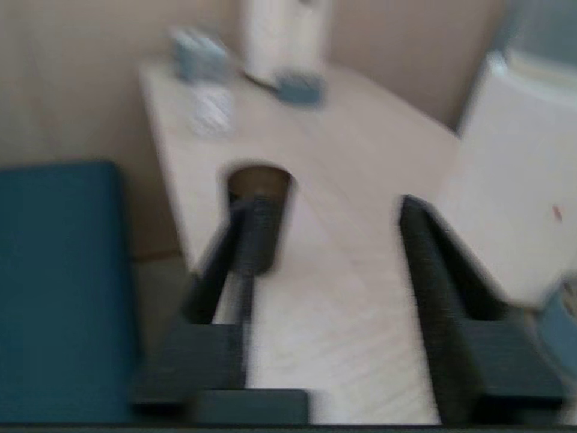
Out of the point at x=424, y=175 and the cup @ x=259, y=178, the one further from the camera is the point at x=424, y=175.
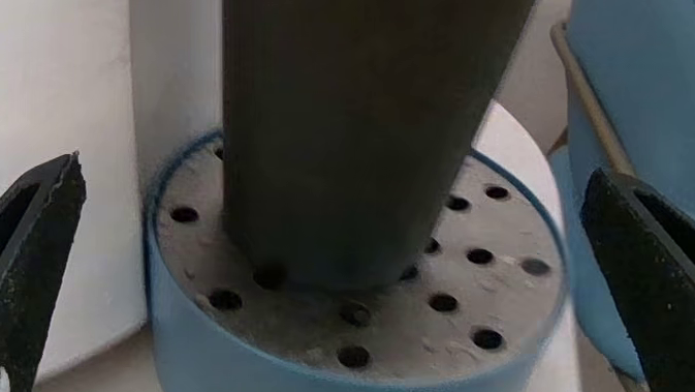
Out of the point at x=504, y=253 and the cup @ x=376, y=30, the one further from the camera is the point at x=504, y=253.
